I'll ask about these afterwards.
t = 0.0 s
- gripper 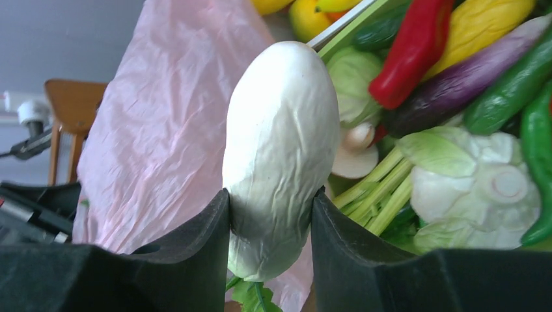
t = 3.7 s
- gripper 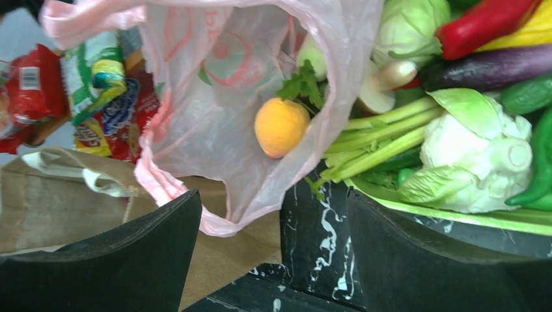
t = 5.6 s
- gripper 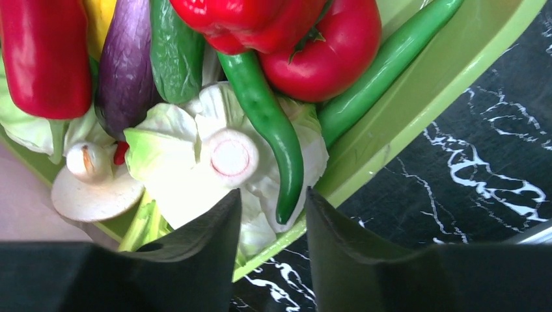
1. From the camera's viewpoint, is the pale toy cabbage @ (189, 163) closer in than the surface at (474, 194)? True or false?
True
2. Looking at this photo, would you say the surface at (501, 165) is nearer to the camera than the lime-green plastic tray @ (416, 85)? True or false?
False
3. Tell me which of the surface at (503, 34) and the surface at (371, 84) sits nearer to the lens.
The surface at (503, 34), I think.
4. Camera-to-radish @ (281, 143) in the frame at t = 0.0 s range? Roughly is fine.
Approximately 11 cm.
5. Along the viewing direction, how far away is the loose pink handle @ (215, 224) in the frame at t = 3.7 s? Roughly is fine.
Its depth is about 26 cm.
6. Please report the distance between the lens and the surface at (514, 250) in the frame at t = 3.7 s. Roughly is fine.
33 cm.
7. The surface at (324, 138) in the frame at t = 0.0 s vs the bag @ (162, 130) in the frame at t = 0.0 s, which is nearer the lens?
It's the surface at (324, 138) in the frame at t = 0.0 s.
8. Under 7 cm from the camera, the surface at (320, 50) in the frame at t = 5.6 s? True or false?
False
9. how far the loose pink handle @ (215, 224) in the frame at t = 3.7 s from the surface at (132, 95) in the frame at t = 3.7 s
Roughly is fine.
Approximately 37 cm.
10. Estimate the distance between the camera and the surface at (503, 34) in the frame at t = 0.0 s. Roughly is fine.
24 cm or so.
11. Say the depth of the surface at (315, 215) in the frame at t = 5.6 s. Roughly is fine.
The surface at (315, 215) in the frame at t = 5.6 s sits about 11 cm away.
